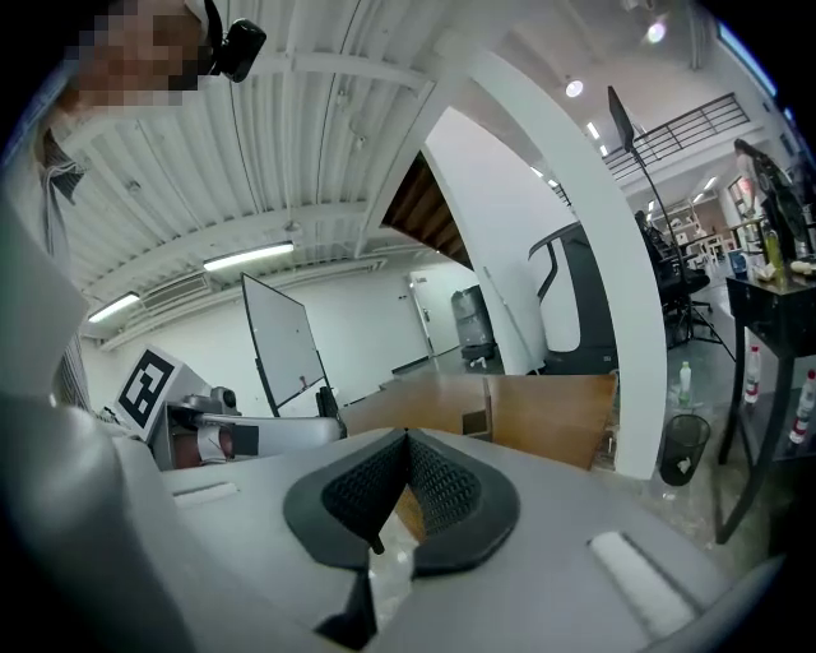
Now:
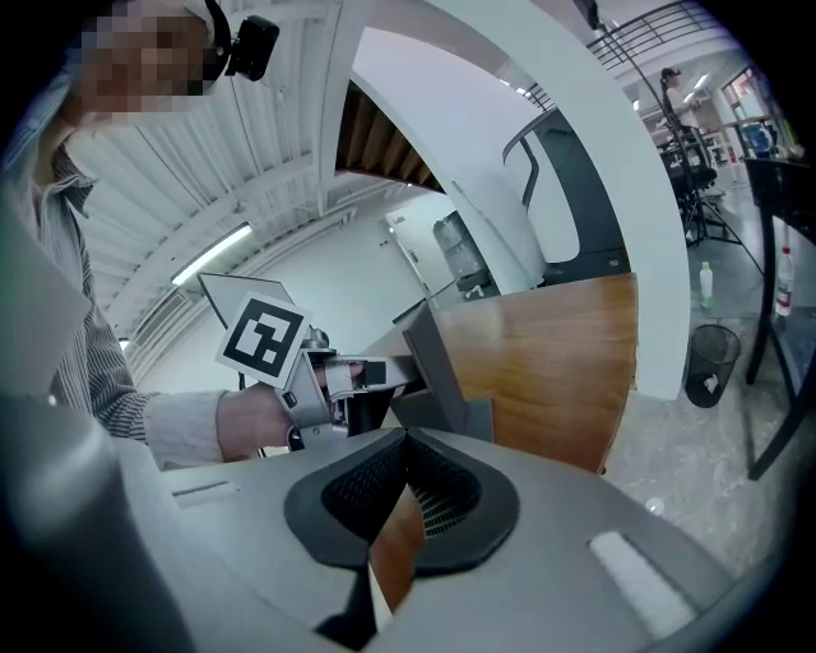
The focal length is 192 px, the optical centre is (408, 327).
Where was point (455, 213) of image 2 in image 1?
[476, 288]
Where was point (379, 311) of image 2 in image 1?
[383, 358]
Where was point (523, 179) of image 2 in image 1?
[542, 275]
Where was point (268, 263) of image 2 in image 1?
[294, 283]
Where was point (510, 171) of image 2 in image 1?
[533, 266]
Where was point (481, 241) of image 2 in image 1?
[496, 322]
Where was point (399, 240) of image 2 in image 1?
[417, 298]
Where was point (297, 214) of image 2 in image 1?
[335, 249]
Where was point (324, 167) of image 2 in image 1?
[373, 217]
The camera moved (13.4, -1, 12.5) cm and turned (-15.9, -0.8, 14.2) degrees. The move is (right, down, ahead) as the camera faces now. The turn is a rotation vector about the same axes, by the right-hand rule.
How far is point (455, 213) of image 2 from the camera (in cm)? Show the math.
In image 1: (476, 288)
Lens distortion: too large to triangulate
Depth ~ 233.3 cm
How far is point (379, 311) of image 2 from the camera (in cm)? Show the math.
In image 1: (383, 358)
Lens distortion: small
Corrected for the turn = (383, 358) rotated by (15.9, 0.8, -14.2) degrees = (388, 310)
Disparity in x = 388 - 379 = 9 px, too small to triangulate
Depth ~ 374.2 cm
